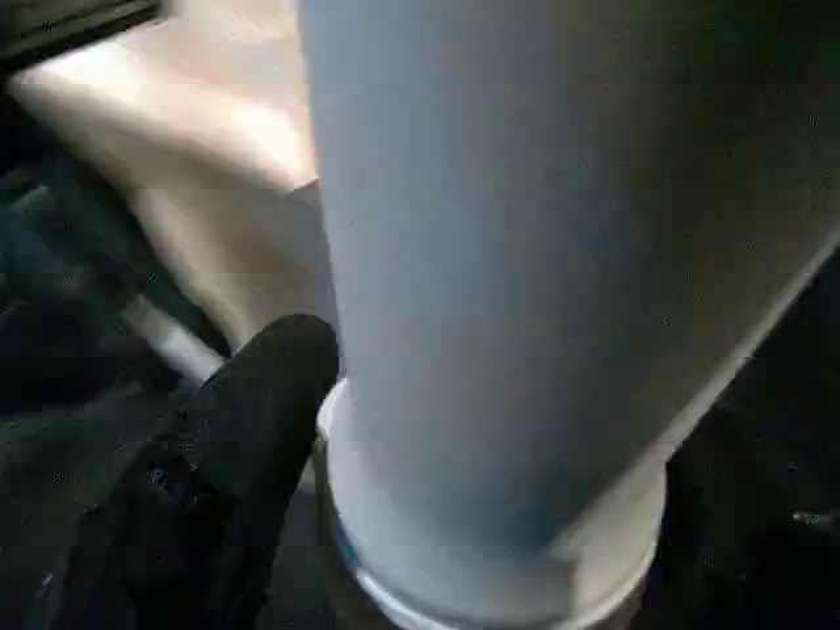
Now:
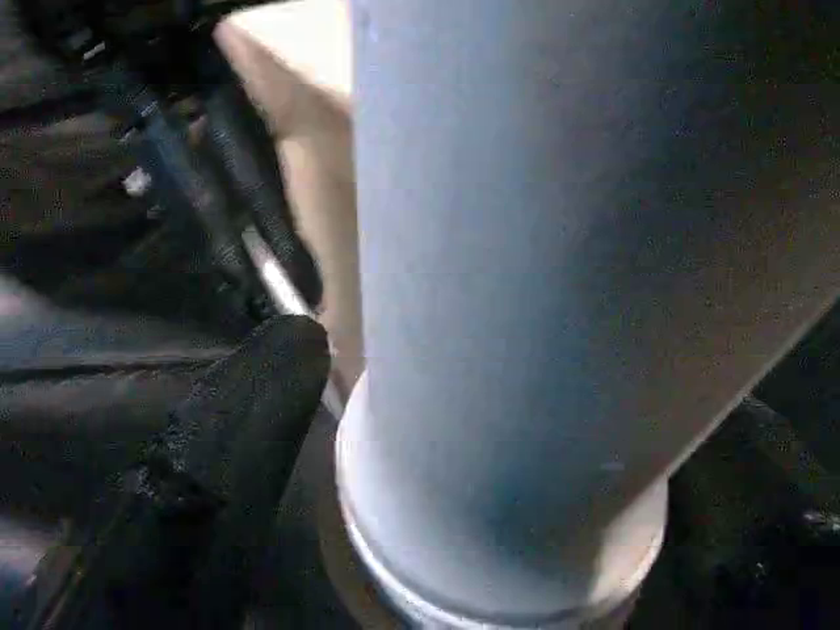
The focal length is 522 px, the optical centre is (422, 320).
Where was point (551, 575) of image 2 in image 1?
moved
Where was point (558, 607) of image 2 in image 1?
moved
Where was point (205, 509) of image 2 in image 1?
on the gripper
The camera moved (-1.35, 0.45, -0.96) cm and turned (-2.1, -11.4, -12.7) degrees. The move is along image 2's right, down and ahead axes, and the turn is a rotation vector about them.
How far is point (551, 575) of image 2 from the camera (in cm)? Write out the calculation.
Same point in image 1: it moved, so can't triangulate
Depth ≈ 7.3 cm
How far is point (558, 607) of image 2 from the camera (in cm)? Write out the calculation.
Same point in image 1: it moved, so can't triangulate
Depth ≈ 7.5 cm
